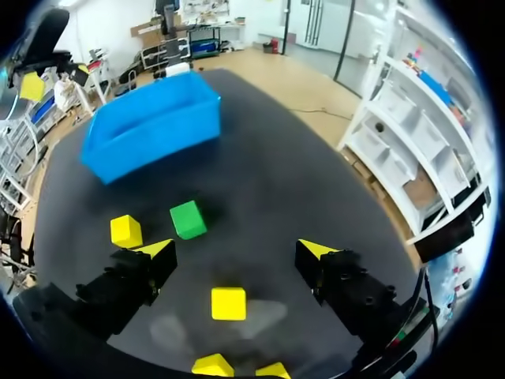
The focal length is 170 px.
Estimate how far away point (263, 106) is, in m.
0.315
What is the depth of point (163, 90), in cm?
28.5
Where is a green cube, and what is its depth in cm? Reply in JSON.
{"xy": [187, 219], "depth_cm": 16.0}
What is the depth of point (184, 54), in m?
2.181
